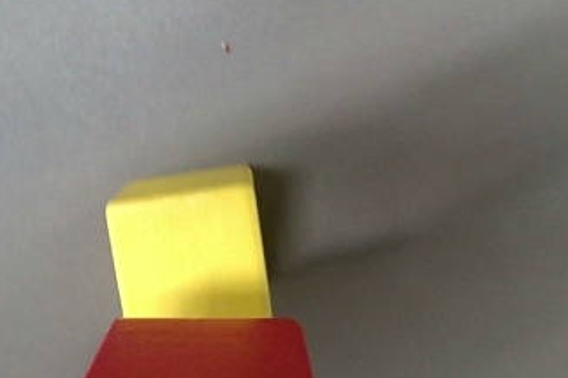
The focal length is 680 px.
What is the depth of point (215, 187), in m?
0.22
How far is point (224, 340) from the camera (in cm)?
16.6
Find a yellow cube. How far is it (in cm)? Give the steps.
Position in the image: (187, 239)
Edge pixels: (115, 261), (261, 239)
Span in the image = sqrt((261 - 115)**2 + (261 - 239)**2) = 148 px
Physical span ~ 4.8 cm
Depth = focal length * physical span / span in the image = 680 * 4.8 / 148 = 22.1 cm
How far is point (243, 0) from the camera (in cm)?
25.1
